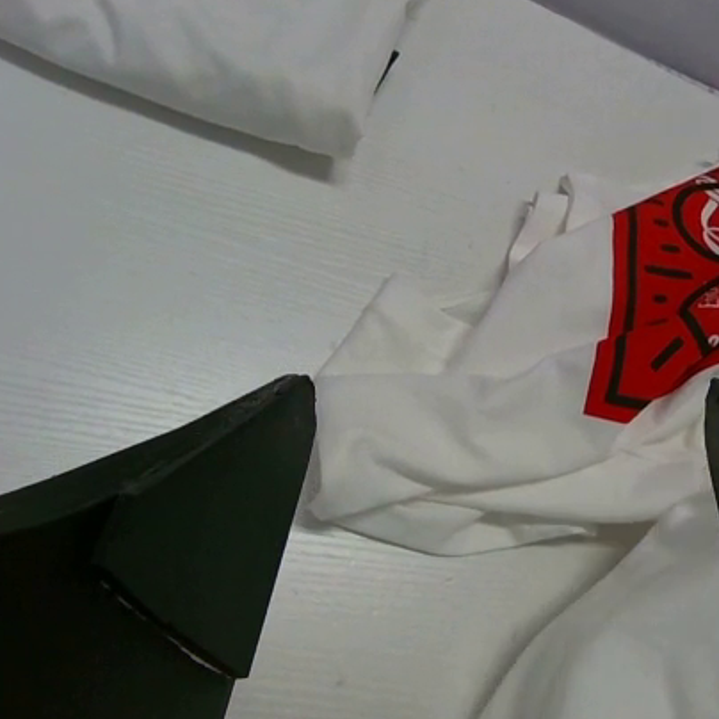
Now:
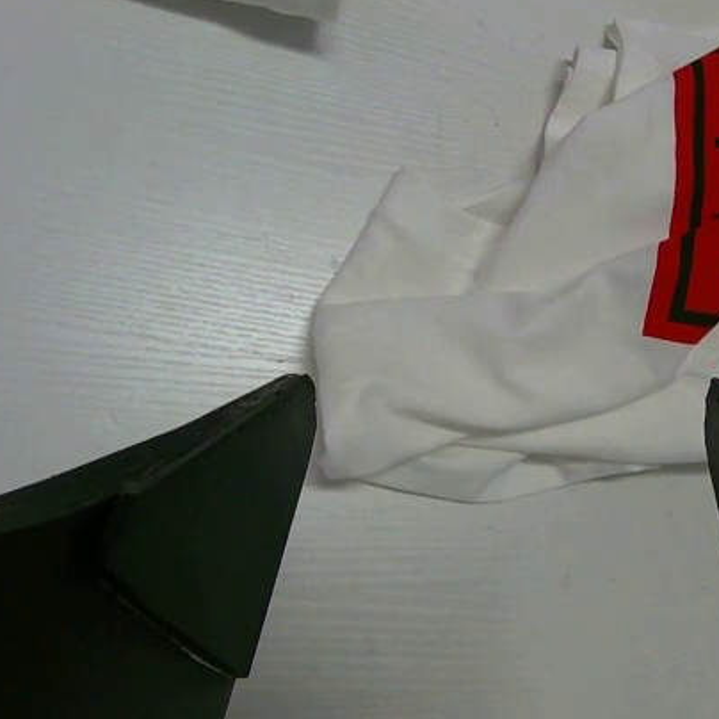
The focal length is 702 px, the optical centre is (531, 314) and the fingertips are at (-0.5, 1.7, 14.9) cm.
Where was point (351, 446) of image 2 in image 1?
[341, 486]
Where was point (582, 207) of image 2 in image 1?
[537, 311]
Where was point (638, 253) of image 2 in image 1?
[580, 349]
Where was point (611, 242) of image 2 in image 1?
[559, 340]
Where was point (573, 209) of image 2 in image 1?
[530, 313]
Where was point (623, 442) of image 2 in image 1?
[568, 504]
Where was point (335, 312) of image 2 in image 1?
[332, 381]
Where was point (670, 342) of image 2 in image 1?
[605, 421]
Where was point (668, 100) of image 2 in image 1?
[607, 234]
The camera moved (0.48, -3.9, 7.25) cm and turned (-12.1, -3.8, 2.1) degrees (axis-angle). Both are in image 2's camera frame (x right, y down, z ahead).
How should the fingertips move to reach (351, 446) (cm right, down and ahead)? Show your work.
Same point in image 1: (341, 486)
Lens distortion: small
With the camera's turn undone = (341, 486) rotated by (12.1, 3.8, -2.1) degrees = (398, 339)
Shift in y = 339 − 446 = -107 px
Pixels from centre = 339 − 314 = 25 px
Depth = (focal length × move down − pixels from centre × move ahead) ÷ shift = (702 × (-3.9) − 25 × 7.25) ÷ (-107) = (-2737.8 − 181.25) ÷ (-107) = -2919.05 ÷ (-107) = 27.3 cm
Right of the camera = (x − centre x) × depth ÷ focal length = (351 − 531) × 27.3 ÷ 702 = -7.0 cm
Down from the camera = (y − centre y) × depth ÷ focal length = (446 − 314) × 27.3 ÷ 702 = 5.1 cm
From the fingertips = (right, down, depth) − fingertips = (-7.0, 5.1, 27.3) − (-0.5, 1.7, 14.9) = (-6.5, 3.4, 12.4) cm
Would closing now pinch that exact spot? no
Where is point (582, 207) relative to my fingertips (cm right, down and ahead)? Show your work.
Same point in image 1: (537, 311)
Lens distortion: small
With the camera's turn undone = (537, 311) rotated by (12.1, 3.8, -2.1) degrees = (582, 159)
Shift in y = 159 − 207 = -48 px
Pixels from centre = 159 − 314 = -155 px
Depth = (focal length × move down − pixels from centre × move ahead) ÷ shift = (702 × (-3.9) − (-155) × 7.25) ÷ (-48) = (-2737.8 − (-1123.75)) ÷ (-48) = -1614.05 ÷ (-48) = 33.6 cm
Right of the camera = (x − centre x) × depth ÷ focal length = (582 − 531) × 33.6 ÷ 702 = 2.4 cm
Down from the camera = (y − centre y) × depth ÷ focal length = (207 − 314) × 33.6 ÷ 702 = -5.1 cm
From the fingertips = (right, down, depth) − fingertips = (2.4, -5.1, 33.6) − (-0.5, 1.7, 14.9) = (2.9, -6.8, 18.7) cm
Would closing now pinch that exact spot? no
